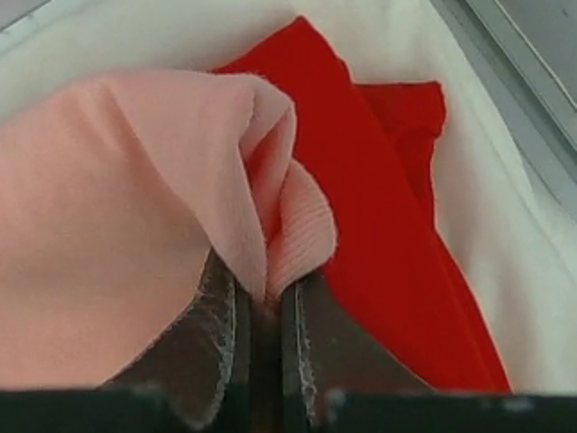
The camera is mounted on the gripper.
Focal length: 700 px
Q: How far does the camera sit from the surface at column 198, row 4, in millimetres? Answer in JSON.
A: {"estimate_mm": 224}
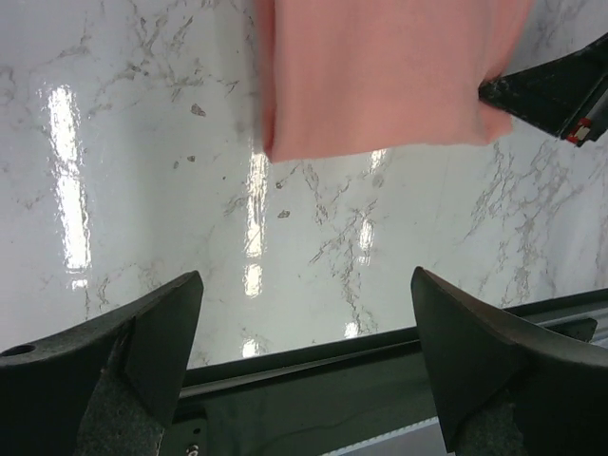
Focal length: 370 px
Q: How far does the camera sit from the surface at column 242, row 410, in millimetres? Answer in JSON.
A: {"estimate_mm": 358}
